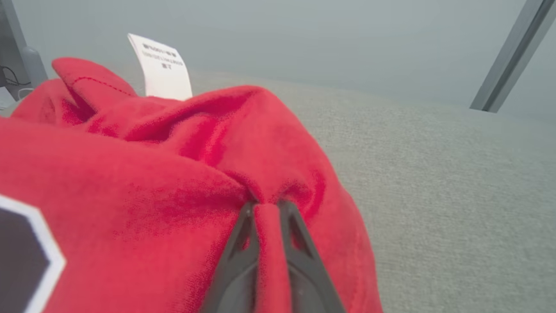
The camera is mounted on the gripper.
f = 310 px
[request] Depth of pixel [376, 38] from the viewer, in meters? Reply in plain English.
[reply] The distance from the camera to pixel [376, 38] is 0.617 m.
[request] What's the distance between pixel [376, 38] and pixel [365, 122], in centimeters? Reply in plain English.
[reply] The 3D distance between pixel [376, 38] and pixel [365, 122] comes to 38.3 cm.
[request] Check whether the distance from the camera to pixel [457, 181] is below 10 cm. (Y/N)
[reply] N
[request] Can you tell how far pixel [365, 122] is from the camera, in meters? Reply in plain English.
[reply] The range from the camera to pixel [365, 122] is 0.302 m.
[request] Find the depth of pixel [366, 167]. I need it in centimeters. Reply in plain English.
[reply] From the lens, pixel [366, 167] is about 23.7 cm away.
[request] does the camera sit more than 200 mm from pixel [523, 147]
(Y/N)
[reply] Y
